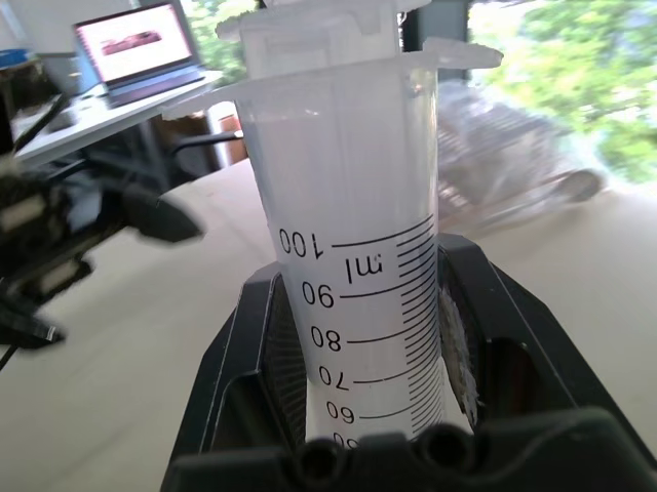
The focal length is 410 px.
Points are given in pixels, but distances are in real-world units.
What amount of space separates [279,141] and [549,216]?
0.416m

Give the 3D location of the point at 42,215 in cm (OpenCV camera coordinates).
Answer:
(-14.1, -1.5, 20.2)

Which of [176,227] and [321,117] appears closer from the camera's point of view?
[321,117]

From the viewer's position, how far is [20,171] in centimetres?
19.5

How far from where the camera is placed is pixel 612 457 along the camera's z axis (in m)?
0.055

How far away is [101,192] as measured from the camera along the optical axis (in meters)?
0.214

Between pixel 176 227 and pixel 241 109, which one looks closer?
pixel 241 109

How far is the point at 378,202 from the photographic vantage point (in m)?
0.070

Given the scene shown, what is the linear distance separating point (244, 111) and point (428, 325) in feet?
0.179

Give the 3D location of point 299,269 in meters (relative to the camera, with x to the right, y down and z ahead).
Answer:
(-0.004, 0.005, 0.077)

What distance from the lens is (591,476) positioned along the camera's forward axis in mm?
54

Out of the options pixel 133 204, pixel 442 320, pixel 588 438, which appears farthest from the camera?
pixel 133 204

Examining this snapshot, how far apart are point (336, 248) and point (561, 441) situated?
0.045 metres

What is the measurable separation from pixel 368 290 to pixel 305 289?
0.012 meters

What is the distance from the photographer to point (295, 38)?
0.067 meters

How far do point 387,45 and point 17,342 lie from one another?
177 millimetres

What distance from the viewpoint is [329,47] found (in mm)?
67

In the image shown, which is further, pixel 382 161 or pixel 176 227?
pixel 176 227

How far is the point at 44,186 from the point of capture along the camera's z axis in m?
0.203

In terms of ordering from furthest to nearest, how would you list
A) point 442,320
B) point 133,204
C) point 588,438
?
point 133,204, point 442,320, point 588,438

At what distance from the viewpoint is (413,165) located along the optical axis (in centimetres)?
7.0

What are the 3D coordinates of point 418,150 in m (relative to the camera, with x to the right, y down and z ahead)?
(0.017, -0.017, 0.070)
